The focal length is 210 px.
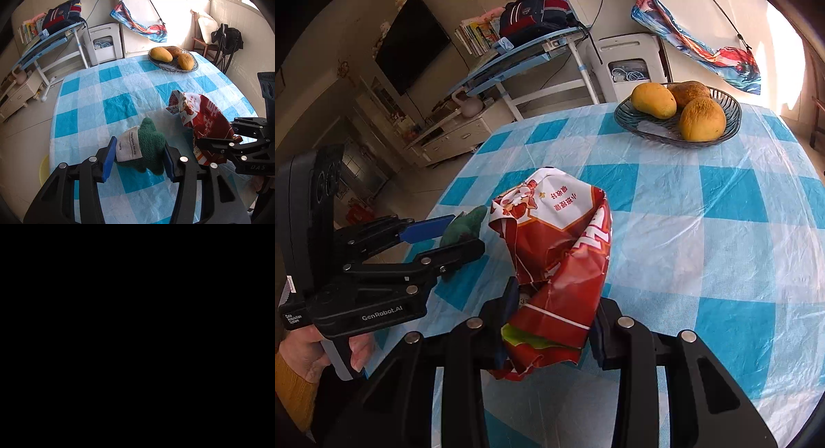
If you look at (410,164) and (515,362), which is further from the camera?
(410,164)

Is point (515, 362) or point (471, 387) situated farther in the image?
point (515, 362)

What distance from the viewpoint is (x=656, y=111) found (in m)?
0.181

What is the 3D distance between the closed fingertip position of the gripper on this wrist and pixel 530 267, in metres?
0.027

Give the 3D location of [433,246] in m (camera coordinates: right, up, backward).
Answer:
(-0.148, -0.019, -0.239)

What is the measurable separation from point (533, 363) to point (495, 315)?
2.7 cm

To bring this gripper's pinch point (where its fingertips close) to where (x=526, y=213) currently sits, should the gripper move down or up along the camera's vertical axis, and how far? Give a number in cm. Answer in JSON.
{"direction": "up", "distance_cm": 4.6}

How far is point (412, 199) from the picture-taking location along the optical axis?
6.009 feet

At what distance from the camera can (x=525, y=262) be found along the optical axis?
0.370 feet

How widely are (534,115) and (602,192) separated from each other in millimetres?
1668

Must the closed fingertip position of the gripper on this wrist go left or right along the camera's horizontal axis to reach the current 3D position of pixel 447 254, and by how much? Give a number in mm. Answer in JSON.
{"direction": "left", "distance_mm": 72}

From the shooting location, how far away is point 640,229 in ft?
0.449

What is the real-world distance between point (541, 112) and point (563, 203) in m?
1.641

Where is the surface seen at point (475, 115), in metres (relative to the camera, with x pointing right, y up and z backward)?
(-0.523, 0.808, -1.266)

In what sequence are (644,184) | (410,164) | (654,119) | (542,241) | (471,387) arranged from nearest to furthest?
(471,387), (542,241), (644,184), (654,119), (410,164)

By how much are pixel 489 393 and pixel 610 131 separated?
27.5cm

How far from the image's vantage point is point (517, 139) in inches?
12.09

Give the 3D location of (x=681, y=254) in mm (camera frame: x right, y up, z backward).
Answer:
(82, -14, -113)

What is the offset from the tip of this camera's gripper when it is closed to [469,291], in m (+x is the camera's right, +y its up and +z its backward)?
(-0.071, -0.016, -0.040)

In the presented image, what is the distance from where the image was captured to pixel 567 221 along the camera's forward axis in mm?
114

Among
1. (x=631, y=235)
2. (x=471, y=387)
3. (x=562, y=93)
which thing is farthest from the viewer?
(x=562, y=93)

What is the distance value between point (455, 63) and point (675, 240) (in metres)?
2.000

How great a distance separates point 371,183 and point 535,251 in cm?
540.3

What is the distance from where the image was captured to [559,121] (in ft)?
0.933

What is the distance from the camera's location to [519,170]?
9.84 inches

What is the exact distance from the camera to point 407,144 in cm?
201.0
